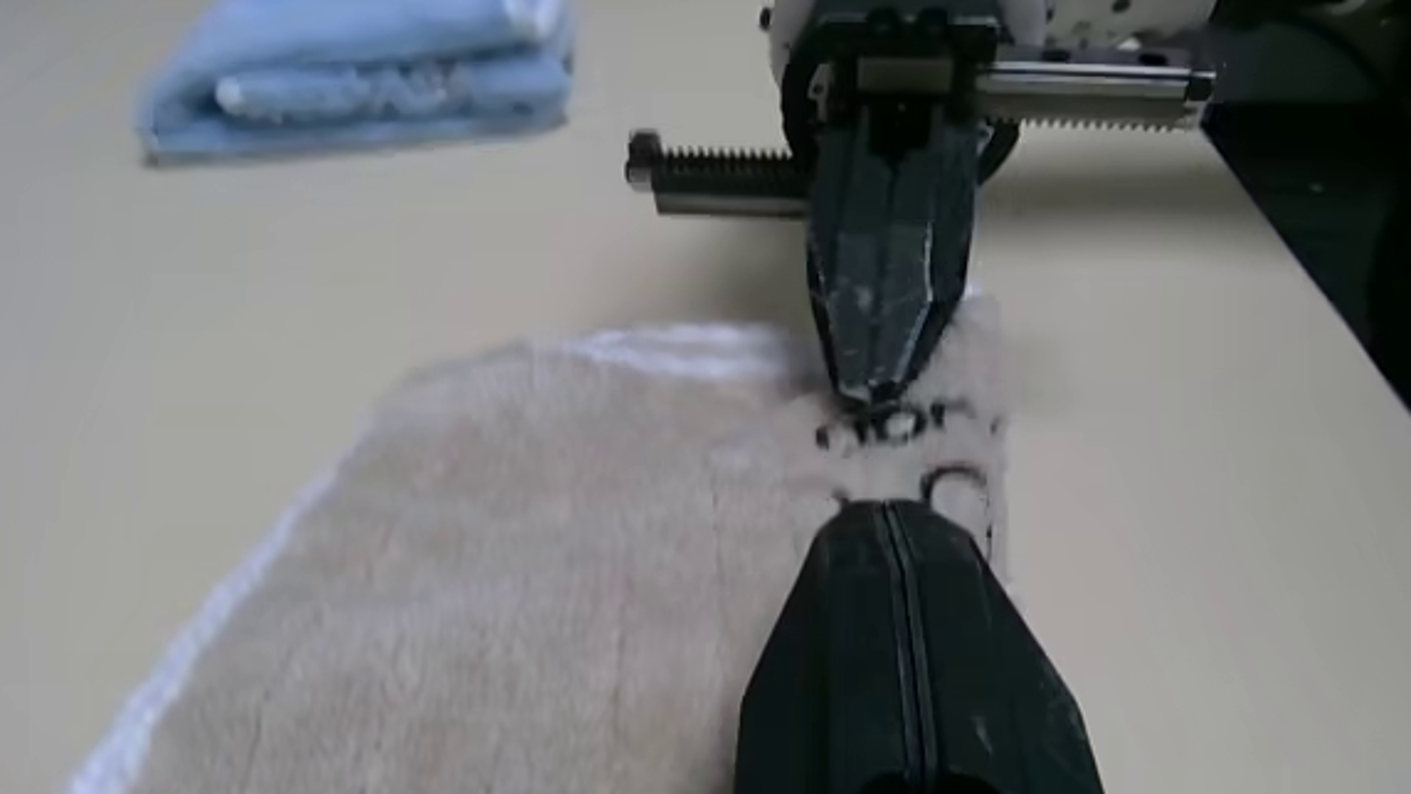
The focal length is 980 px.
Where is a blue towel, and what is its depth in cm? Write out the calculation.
Position in the image: (425, 48)
Endpoints: (164, 70), (570, 35)
Size in pixels = sqrt((570 - 164)^2 + (70 - 35)^2) = 408 px
Physical size ≈ 15.6 cm
Depth = focal length * physical size / size in pixels = 980 * 15.6 / 408 = 37.5 cm
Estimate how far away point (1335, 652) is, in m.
0.219
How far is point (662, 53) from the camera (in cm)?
50.1
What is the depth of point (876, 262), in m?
0.202
